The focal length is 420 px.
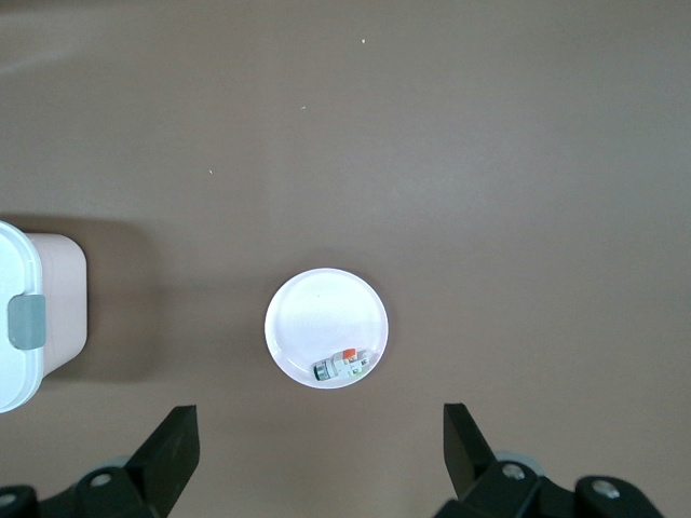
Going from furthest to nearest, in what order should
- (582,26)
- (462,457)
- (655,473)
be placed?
(655,473)
(582,26)
(462,457)

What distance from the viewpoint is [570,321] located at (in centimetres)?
63.2

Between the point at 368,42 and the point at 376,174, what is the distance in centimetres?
18.9

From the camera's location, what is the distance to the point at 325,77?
1.990 ft

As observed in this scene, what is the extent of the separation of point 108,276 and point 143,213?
0.11 m

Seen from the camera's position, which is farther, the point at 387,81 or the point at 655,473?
the point at 655,473

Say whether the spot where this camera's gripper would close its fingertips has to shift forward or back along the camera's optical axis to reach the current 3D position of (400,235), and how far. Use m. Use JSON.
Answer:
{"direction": "forward", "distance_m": 0.462}

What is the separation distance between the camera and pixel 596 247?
2.035ft

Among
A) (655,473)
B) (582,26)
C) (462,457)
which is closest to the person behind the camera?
(462,457)

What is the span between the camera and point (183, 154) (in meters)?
0.62

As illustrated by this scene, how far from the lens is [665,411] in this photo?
641 millimetres

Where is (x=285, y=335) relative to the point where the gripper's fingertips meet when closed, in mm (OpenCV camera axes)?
(-84, 53, 472)

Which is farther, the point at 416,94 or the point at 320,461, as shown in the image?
the point at 320,461

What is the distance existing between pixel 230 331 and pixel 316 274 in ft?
0.54

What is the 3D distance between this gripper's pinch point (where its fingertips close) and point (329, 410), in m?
0.52

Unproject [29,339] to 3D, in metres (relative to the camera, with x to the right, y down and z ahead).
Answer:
(-0.375, 0.093, 0.487)

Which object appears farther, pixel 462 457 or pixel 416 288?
pixel 416 288

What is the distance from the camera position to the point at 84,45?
611 mm

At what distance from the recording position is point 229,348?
64.8cm

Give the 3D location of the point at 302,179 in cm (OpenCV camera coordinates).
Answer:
(-6.7, -12.1, 62.2)

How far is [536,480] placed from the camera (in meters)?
0.10

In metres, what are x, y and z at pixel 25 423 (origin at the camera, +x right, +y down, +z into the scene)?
(-0.520, 0.263, 0.667)

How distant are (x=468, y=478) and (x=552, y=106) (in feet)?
2.04

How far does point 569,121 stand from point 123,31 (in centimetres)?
66.6

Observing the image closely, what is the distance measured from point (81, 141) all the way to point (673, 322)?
36.83 inches

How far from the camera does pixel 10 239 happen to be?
482mm

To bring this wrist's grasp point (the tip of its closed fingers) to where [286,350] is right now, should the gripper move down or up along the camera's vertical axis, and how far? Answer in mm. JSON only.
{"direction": "down", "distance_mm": 77}
